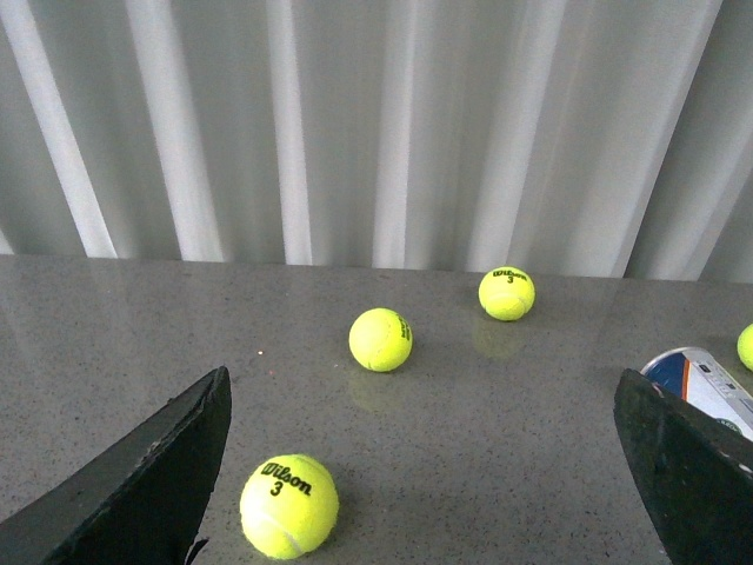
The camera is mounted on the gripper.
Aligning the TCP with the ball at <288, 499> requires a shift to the left.
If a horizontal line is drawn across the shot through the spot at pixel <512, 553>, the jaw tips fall above it.
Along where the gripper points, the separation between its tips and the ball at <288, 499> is 118 mm.
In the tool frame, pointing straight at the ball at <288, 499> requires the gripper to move down.
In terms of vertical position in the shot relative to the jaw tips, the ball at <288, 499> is further down.
